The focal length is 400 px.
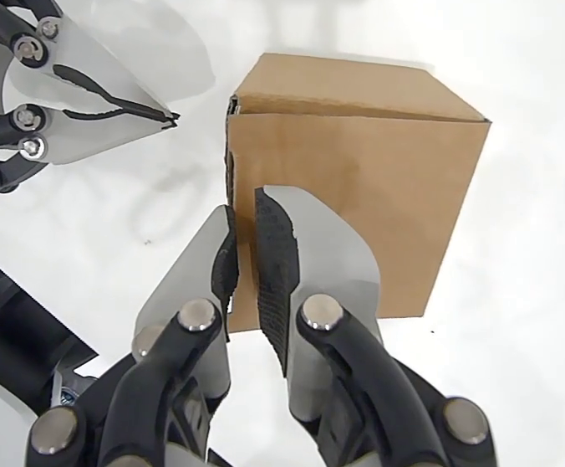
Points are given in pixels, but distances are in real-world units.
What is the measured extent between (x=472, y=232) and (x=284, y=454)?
0.283 m

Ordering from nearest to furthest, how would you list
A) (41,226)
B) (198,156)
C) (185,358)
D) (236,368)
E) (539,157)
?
1. (185,358)
2. (539,157)
3. (198,156)
4. (41,226)
5. (236,368)

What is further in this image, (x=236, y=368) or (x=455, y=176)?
(x=236, y=368)

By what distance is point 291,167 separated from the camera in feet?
0.390

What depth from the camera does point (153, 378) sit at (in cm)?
7.3

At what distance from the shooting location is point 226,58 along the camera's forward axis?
0.653 ft

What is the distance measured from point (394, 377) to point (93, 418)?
2.20 inches

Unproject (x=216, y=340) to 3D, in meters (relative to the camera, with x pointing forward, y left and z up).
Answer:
(0.083, 0.014, -0.022)

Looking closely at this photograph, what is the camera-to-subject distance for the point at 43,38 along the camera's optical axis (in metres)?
0.125

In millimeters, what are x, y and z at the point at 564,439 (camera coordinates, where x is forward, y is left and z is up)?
(306, -220, -162)

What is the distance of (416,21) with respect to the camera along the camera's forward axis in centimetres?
17.4

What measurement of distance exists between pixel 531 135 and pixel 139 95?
7.18 inches

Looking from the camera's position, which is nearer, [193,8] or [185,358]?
[185,358]

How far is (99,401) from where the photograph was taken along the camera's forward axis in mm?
79

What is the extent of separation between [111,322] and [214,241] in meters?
0.259

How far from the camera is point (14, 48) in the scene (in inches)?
4.84

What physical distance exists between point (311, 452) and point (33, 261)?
291 mm

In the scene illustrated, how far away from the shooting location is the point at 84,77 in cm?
12.7

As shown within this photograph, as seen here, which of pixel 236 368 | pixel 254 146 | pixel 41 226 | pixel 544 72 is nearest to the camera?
pixel 254 146

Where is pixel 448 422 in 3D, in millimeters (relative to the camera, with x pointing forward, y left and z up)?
(71, -29, -33)

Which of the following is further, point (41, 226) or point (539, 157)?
point (41, 226)

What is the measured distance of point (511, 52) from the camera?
6.85 inches

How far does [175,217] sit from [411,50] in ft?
0.559
